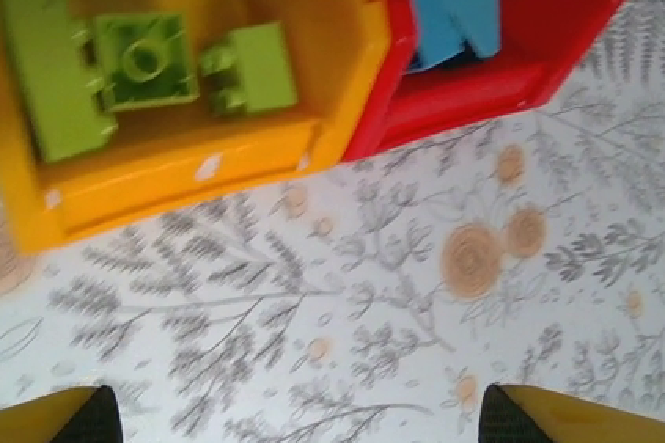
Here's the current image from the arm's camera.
Q: If the image were rotated by four quarter turns, would the yellow bin @ 173,183 sit on the right or left?
A: left
Q: If you stood where the camera is, facing the same way, which way, left or right, would you turn your head to look straight at the red bin @ 535,49?
A: right
Q: If the robot turned its wrist camera as little as possible so that the yellow bin @ 173,183 just slipped out of view, would it turn right or left?
A: right
